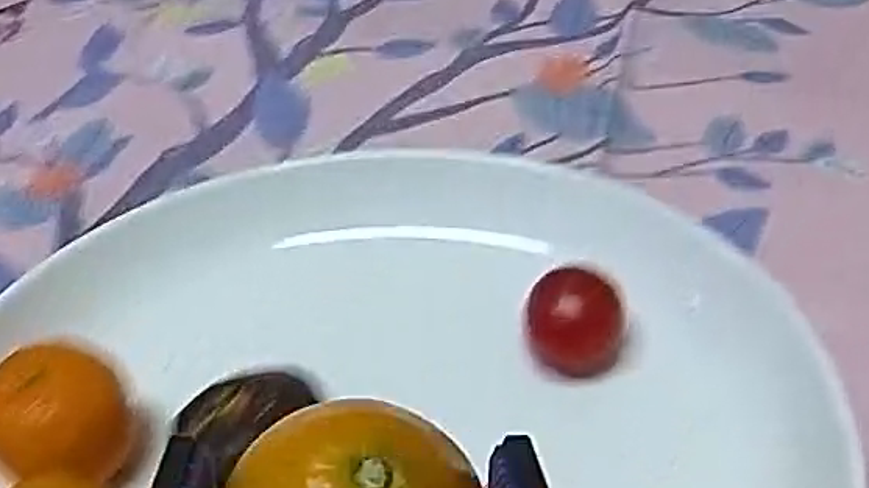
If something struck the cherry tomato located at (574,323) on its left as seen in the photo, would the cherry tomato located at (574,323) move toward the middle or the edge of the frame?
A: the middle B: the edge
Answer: B
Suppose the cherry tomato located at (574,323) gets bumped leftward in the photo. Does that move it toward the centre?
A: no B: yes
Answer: B
